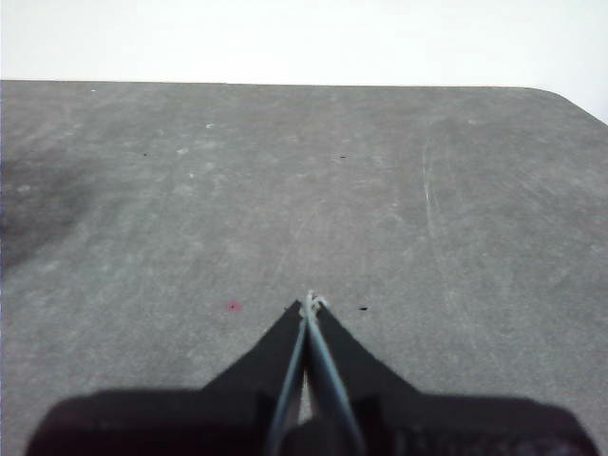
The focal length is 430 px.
Query: Judge whether the spot at pixel (375, 253) lies more than 71 cm away from the camera. (Y/N)
Result: N
Query: How much further from the camera does the spot at pixel (23, 270) appear to be than the spot at pixel (327, 396)? Answer in a sentence.
Result: The spot at pixel (23, 270) is 23 cm farther back.
Query: Farther one, the spot at pixel (456, 211) or the spot at pixel (416, 80)? Answer in a sentence.
Result: I'd go with the spot at pixel (416, 80).
Query: Is the spot at pixel (545, 284) or the spot at pixel (6, 417) the nearer one? Tell me briefly.
Result: The spot at pixel (6, 417), it seems.
Query: In the actual world, the spot at pixel (23, 270) is how far from the spot at pixel (416, 80)? Tell me briefly.
Result: Just about 62 cm.
Query: Based on this photo, what's the distance between the spot at pixel (375, 253) and the spot at pixel (6, 417)? Tell me briefly.
Result: 26 cm or so.
